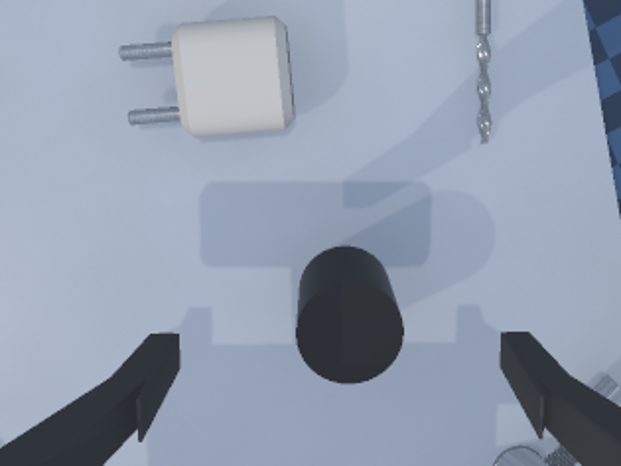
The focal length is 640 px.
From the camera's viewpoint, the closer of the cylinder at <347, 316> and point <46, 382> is the cylinder at <347, 316>.
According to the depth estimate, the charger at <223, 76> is 7.0 inches from the camera.
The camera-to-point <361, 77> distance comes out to 7.7 inches.
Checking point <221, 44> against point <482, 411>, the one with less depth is point <221, 44>.
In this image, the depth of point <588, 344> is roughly 8.7 inches.
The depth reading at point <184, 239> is 8.3 inches.
